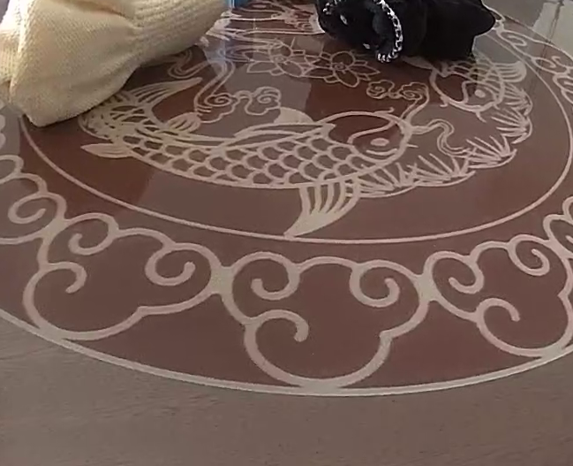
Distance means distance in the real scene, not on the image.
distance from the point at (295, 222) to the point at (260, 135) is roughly 4.7 centimeters
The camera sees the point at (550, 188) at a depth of 19.7 centimeters.
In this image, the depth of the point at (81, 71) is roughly 18.4 centimeters.
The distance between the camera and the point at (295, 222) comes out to 16.8 centimeters.
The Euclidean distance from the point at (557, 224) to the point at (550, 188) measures 2.1 centimeters.
